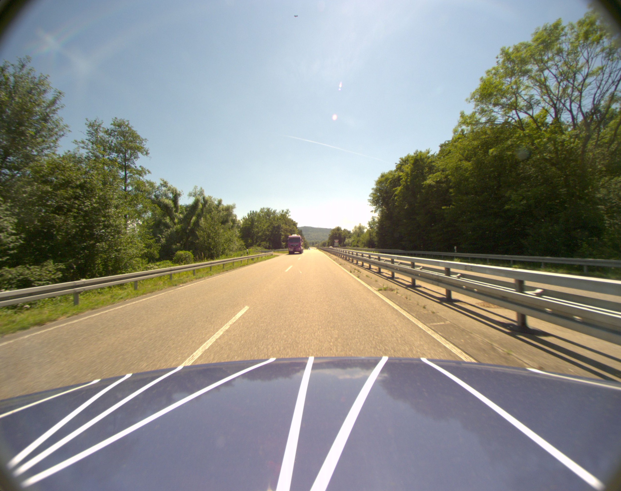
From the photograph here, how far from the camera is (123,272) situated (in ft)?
33.6

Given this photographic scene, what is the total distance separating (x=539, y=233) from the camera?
15869 mm

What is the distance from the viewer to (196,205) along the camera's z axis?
46.5 meters

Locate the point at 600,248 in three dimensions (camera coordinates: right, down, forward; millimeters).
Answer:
(17598, 35, 13300)

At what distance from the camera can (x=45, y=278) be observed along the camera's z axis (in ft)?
21.6

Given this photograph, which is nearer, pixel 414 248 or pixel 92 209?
pixel 92 209

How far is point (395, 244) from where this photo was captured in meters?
41.1

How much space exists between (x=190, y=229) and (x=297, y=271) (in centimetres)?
4208

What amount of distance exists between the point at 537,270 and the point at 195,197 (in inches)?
2039

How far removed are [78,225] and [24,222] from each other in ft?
4.18

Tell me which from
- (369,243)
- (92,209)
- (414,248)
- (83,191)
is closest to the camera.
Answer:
(92,209)

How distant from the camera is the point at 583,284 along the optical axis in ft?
28.4

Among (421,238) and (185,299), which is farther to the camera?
(421,238)

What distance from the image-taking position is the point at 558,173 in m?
14.8

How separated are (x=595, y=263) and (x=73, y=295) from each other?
67.7 feet

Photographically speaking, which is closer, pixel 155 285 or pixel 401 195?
pixel 155 285

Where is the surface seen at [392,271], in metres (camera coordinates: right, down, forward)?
(3.29, 0.95, 8.89)

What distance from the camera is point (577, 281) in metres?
9.44

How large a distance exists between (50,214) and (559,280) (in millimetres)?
23134

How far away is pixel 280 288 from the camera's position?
28.5 feet

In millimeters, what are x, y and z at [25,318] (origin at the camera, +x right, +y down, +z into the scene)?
(-7539, 1858, 5754)

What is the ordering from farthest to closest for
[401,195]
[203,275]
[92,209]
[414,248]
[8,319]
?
1. [414,248]
2. [401,195]
3. [203,275]
4. [92,209]
5. [8,319]

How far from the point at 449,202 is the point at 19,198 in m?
36.1
